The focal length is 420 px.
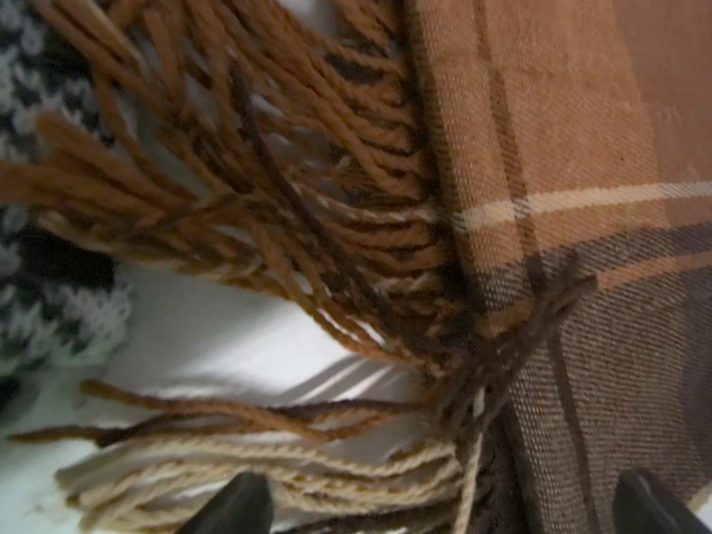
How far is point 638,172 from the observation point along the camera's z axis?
0.552ft

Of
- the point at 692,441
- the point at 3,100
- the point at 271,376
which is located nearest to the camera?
the point at 3,100

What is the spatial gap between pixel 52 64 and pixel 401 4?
96 millimetres

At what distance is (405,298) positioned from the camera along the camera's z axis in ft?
0.465

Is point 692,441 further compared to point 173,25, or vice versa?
point 692,441

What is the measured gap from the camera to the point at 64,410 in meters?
0.128

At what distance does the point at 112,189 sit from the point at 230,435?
0.068m

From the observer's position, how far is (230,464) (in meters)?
0.134

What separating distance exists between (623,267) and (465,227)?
0.269 feet

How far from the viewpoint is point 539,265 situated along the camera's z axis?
14.4cm

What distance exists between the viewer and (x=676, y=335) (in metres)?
0.171

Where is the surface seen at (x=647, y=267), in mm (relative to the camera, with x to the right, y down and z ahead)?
(131, 0, 166)

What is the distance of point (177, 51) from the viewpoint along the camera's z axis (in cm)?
11.8

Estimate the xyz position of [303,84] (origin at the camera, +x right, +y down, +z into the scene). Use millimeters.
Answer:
(-14, -52, 132)

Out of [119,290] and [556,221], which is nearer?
[119,290]

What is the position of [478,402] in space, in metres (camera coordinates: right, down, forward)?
(0.042, 0.043, 0.139)

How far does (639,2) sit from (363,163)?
0.564 feet

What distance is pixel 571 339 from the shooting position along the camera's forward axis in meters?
0.148

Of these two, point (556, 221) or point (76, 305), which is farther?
point (556, 221)

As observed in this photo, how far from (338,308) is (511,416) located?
0.071m

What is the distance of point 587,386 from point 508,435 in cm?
3.8

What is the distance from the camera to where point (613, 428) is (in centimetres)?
15.4

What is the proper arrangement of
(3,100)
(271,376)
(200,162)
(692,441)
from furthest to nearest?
(692,441)
(271,376)
(200,162)
(3,100)
